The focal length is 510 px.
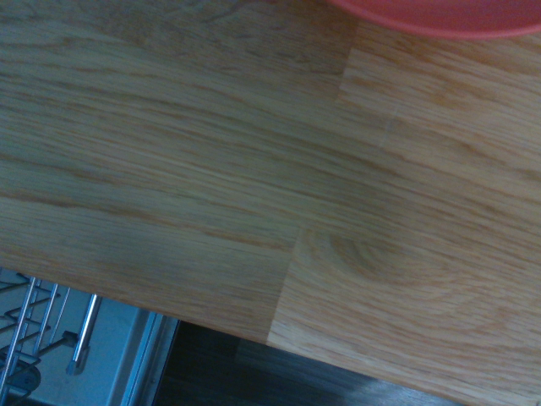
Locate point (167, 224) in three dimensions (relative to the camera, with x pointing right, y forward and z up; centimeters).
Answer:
(-4.3, 21.0, -1.1)

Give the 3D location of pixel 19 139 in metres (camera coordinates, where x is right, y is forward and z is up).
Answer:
(-0.103, 0.211, 0.024)

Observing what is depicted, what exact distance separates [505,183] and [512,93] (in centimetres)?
3.7

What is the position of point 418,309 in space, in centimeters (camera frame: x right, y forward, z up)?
(6.0, 21.0, -4.5)

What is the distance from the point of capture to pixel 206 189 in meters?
0.211

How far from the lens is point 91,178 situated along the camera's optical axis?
0.211m

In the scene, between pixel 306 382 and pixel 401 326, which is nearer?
pixel 401 326

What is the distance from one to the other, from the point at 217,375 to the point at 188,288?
761mm

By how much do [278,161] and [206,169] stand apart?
30 millimetres

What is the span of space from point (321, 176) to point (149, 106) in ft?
0.251

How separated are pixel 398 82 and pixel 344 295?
0.090 m

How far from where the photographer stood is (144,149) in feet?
0.693

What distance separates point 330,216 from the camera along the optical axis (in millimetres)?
210

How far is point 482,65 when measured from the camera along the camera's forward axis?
0.212 meters

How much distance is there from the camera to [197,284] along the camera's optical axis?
21.0 cm

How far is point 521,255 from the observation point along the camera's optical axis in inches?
8.25

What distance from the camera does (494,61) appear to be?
0.212 m

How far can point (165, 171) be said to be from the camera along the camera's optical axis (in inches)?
8.30

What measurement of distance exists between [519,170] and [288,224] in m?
0.096

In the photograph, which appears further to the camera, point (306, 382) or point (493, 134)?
point (306, 382)
